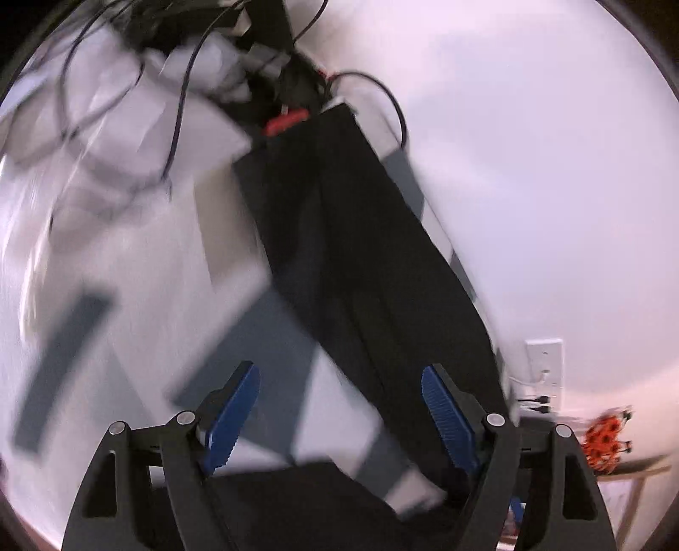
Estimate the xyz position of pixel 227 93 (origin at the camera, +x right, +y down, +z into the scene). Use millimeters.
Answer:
(-117, -203, 201)

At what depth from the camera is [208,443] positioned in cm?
6.1

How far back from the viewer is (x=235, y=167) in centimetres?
20.4

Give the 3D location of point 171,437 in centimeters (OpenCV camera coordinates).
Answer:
(-5.0, 4.6, 5.7)

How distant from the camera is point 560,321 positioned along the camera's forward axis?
37.8 centimetres

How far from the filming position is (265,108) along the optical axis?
0.23 m

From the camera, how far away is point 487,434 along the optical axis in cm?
6.3

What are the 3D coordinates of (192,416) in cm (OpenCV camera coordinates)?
(-4.8, 4.4, 6.9)

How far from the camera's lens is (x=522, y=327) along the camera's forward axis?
46.1 centimetres

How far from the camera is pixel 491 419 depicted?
0.221 feet

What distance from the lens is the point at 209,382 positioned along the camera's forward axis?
0.580 ft

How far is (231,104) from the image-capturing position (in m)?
0.20
